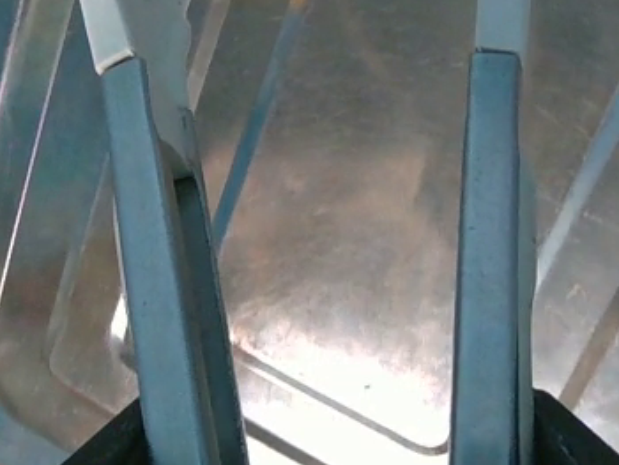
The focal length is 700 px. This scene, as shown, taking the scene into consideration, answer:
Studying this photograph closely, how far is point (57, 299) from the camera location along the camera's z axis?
23.1 centimetres

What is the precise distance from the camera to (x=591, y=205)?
0.169 m

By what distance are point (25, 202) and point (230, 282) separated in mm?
75

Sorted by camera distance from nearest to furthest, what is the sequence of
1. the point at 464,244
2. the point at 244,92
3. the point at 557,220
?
1. the point at 464,244
2. the point at 557,220
3. the point at 244,92

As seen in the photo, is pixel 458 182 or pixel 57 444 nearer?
pixel 458 182

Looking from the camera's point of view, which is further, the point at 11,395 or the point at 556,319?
the point at 11,395

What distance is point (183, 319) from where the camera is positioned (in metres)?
0.082

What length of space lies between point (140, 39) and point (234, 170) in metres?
0.105

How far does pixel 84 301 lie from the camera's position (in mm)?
228

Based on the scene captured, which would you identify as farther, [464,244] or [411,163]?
[411,163]

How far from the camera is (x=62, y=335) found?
0.767 feet

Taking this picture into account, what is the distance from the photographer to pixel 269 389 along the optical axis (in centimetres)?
21.2

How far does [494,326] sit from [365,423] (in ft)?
0.433

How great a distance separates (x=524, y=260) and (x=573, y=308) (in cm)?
10.3

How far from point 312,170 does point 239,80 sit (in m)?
0.032

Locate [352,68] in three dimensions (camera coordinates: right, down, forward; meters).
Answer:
(0.012, -0.044, 0.181)

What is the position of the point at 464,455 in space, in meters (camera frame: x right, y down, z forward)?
(0.017, 0.025, 0.078)

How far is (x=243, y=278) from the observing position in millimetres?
206

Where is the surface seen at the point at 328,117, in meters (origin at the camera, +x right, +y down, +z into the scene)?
(0.005, -0.031, 0.186)

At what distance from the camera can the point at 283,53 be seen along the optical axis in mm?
186

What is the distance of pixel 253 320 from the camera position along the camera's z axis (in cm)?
20.8

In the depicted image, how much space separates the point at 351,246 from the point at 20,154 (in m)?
0.112

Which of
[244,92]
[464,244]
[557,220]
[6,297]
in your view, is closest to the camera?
[464,244]
